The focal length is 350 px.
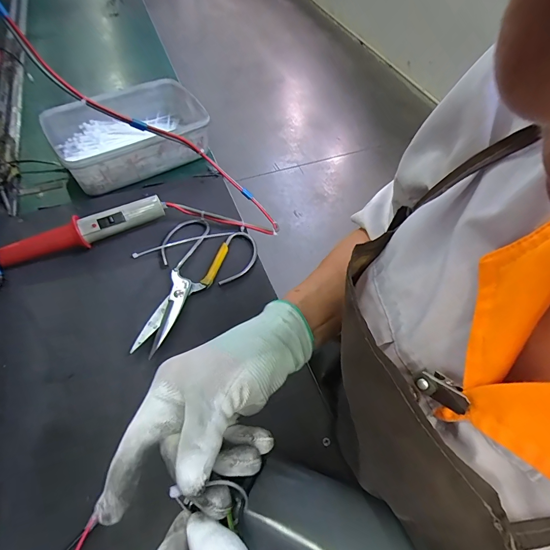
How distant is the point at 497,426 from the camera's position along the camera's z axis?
0.485 ft

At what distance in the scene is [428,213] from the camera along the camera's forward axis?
20.8 cm

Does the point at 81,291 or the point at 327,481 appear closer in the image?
the point at 327,481

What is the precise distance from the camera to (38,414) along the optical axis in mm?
342

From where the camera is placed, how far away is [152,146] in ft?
1.660

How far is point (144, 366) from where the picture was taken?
37.1 centimetres

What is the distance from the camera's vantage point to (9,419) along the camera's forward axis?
0.335 meters

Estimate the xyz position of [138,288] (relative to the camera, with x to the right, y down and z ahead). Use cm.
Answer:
(-17.1, 1.7, 44.1)

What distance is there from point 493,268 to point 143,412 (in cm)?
22.4

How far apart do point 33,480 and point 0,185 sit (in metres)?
0.407

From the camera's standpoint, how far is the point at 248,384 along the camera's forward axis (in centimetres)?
23.1

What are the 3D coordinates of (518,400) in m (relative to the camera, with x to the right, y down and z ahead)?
(0.099, 0.051, 0.144)

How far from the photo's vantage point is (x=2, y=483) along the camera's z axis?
0.994ft

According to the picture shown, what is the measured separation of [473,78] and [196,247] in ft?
1.144

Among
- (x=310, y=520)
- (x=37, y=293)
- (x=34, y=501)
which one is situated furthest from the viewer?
(x=37, y=293)

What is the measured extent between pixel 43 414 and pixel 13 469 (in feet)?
0.161

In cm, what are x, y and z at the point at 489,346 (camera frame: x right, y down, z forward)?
(9.9, 3.3, 16.3)

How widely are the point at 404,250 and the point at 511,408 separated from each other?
0.099 m

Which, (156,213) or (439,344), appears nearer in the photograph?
(439,344)

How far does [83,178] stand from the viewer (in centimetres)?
49.4

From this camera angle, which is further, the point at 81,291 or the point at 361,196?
the point at 361,196

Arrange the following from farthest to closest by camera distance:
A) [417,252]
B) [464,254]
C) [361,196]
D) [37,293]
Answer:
[361,196] > [37,293] > [417,252] > [464,254]

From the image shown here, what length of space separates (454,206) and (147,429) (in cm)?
23.6
